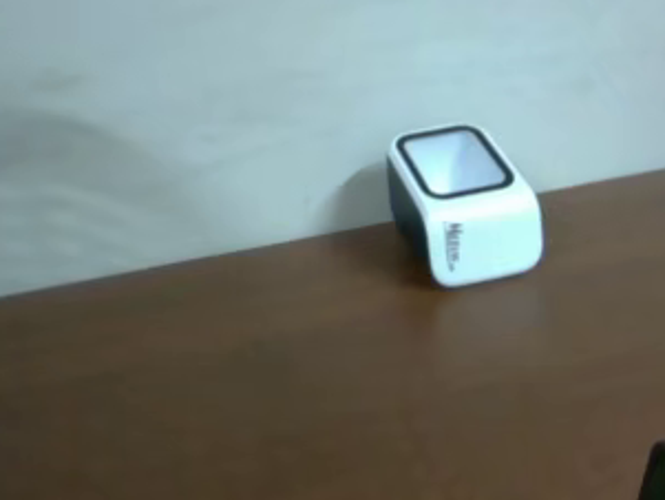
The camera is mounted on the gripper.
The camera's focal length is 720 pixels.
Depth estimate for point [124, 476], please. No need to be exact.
around 16 inches
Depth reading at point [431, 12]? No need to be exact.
around 24 inches
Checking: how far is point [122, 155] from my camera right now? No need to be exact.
around 23 inches
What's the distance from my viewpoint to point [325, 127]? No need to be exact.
around 24 inches
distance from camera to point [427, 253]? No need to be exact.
around 21 inches
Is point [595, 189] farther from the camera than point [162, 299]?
yep
